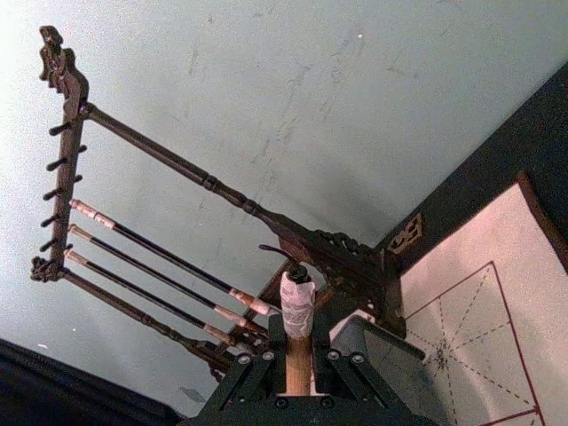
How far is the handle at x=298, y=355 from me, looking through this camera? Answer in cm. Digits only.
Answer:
16.0
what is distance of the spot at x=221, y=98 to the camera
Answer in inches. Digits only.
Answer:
14.8
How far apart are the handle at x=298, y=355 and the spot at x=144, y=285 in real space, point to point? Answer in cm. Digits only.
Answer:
52.7
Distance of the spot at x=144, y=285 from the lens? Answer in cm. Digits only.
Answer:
61.9
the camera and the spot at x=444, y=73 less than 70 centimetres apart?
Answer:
yes
